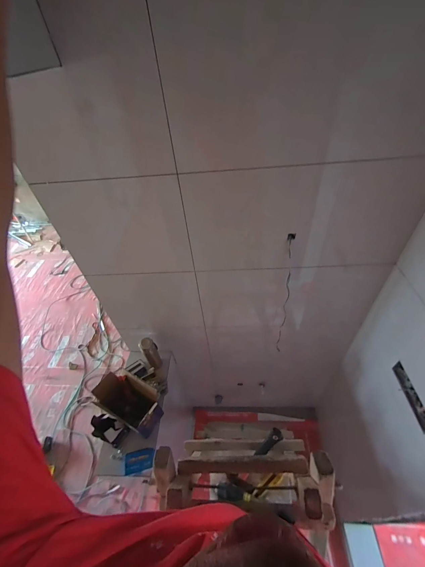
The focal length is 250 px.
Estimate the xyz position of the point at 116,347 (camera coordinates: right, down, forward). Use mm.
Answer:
(-968, 650, 2546)

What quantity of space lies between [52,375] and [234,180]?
230.1cm

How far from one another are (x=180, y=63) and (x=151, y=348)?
3.725ft

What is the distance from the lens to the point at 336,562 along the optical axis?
143.8 cm

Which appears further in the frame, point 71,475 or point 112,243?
point 71,475

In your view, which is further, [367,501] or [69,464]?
[69,464]

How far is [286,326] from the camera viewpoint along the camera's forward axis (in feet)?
6.352

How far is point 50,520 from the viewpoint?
178mm

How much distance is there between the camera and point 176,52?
61.2cm

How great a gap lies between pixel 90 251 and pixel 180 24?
0.860 m

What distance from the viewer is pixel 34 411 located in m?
2.122

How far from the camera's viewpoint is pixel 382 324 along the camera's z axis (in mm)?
1064

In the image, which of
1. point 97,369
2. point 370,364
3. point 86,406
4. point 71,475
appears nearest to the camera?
point 370,364

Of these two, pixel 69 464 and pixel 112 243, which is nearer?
pixel 112 243

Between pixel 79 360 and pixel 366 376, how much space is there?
2388 millimetres

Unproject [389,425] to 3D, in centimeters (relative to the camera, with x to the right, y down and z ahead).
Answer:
(72.1, 57.6, 102.4)

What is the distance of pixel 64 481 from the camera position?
5.765 ft

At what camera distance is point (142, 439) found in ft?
3.794

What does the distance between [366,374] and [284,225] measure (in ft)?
3.674

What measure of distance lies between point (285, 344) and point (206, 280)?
0.777 m

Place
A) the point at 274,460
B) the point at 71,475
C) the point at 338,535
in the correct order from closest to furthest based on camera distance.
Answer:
the point at 274,460, the point at 338,535, the point at 71,475

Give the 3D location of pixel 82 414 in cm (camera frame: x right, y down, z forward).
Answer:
(-106.7, 107.5, 207.2)

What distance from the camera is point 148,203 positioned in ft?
4.466
